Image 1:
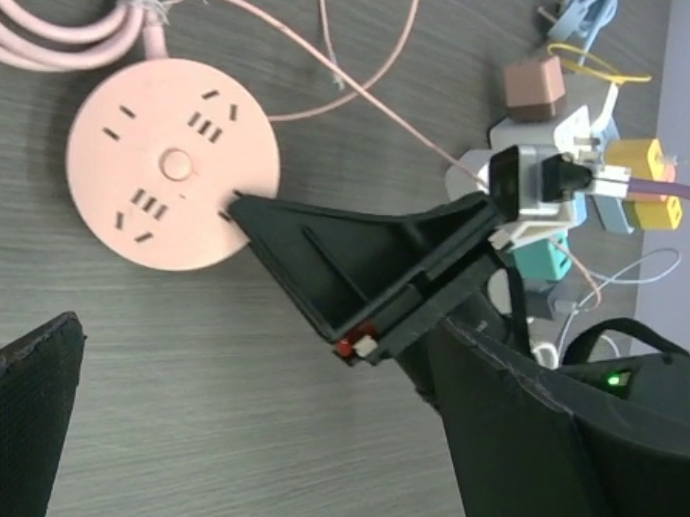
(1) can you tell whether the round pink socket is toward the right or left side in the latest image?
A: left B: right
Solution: A
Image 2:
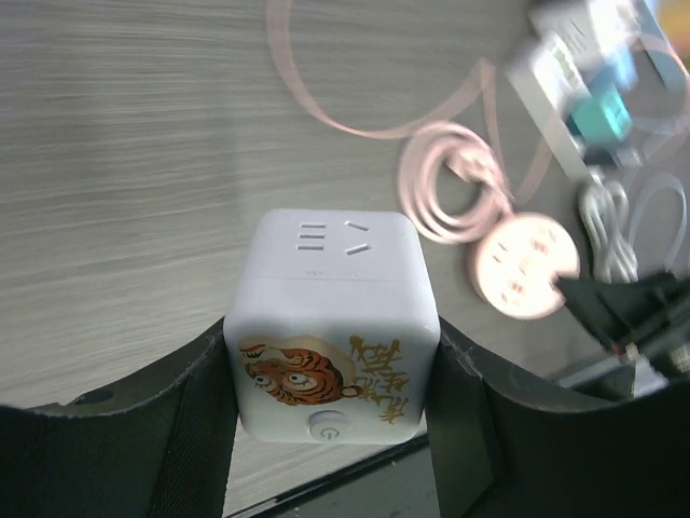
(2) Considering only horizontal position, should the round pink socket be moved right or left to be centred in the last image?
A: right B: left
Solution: B
